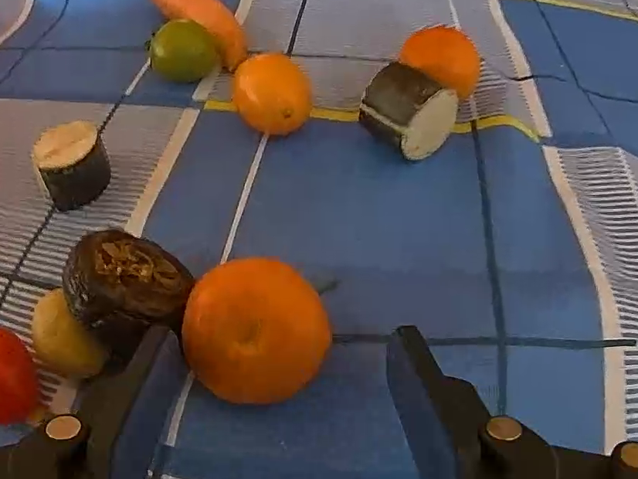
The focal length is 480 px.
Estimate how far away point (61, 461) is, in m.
0.065
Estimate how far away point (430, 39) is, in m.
0.197
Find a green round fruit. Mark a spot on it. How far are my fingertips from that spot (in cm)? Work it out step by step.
Where the fingertips would meet: at (285, 339), depth ~ 12.9 cm
Green round fruit: at (182, 50), depth ~ 22.0 cm
Ahead = object depth - fingertip depth = 22.0 - 12.9 = 9.1 cm
Right of the fingertips ~ -4.9 cm
Down from the fingertips ~ -11.4 cm
Total distance = sqrt(ahead**2 + right**2 + down**2) = sqrt(9.1**2 + (-4.9)**2 + (-11.4)**2) = 15.4 cm
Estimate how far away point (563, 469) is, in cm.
6.6
